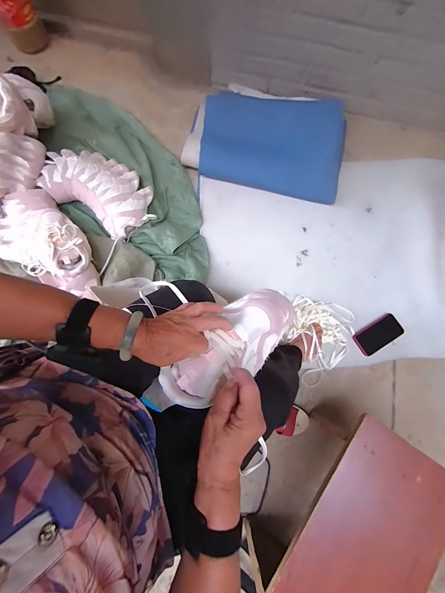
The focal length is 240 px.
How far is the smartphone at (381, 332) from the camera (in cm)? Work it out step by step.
Edges: (358, 347), (398, 321)
Real size across the line of sight ≈ 16.0 cm
Size in the image = √((398 - 358)² + (347 - 321)²) = 48 px
Depth = focal length · real size / size in the image = 240 · 16.0 / 48 = 80.0 cm
